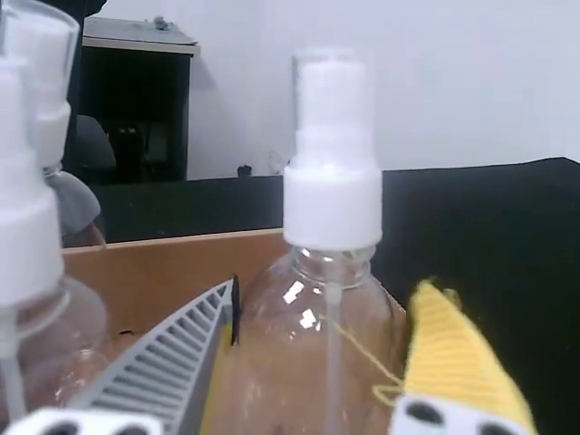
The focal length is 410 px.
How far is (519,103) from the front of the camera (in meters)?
0.665

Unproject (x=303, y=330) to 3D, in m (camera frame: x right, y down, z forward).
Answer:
(0.006, 0.033, 0.115)

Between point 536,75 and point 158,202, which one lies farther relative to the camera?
point 536,75

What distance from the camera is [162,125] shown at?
5.435ft

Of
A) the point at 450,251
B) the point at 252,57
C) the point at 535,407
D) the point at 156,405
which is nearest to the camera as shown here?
the point at 156,405

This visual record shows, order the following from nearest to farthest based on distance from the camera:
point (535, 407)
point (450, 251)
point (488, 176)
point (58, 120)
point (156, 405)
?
point (156, 405) → point (58, 120) → point (535, 407) → point (450, 251) → point (488, 176)

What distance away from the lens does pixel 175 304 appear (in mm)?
233

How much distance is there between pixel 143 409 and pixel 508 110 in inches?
29.75

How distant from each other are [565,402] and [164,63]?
165.3 cm

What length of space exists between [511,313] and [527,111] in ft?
1.628

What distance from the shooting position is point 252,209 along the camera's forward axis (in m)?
0.372

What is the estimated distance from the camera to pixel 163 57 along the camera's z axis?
1.594 m

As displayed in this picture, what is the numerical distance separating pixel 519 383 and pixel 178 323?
0.212 metres

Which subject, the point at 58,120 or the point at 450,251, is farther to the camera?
the point at 450,251

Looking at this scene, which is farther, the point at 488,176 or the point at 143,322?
the point at 488,176

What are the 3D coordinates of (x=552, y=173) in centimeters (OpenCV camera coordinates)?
(37.2, -5.4, 56.6)

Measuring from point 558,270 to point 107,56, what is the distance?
161.7cm

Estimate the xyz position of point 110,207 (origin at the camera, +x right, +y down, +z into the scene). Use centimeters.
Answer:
(-14.0, -0.4, 34.1)

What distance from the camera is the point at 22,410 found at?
96 mm

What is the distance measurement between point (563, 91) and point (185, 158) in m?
1.404

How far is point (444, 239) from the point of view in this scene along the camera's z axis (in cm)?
36.7

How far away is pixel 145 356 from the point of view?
91 mm

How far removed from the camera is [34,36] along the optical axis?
10.6 cm
